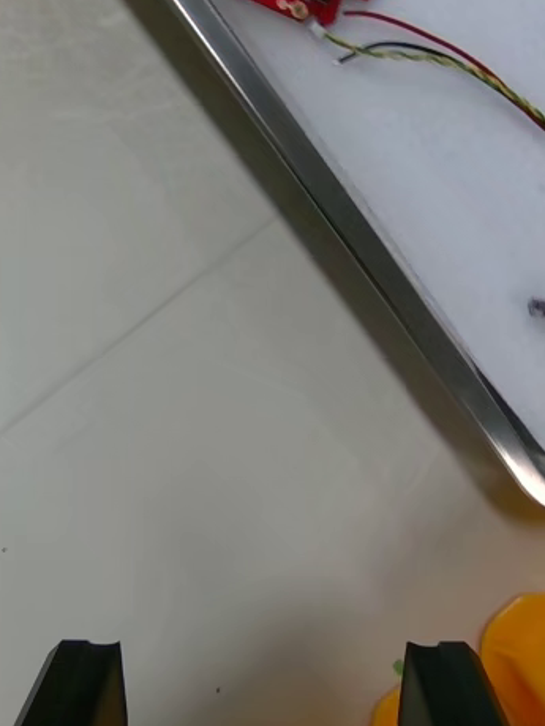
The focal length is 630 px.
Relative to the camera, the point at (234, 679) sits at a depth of 10 inches.
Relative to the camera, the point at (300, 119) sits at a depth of 10 inches.
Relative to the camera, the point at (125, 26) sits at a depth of 9 inches.
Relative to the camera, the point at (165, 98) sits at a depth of 9 inches.
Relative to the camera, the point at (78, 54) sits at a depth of 9 inches.
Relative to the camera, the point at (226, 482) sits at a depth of 10 inches.
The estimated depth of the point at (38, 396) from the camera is 9 inches.
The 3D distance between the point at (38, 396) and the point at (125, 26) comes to 6 inches.
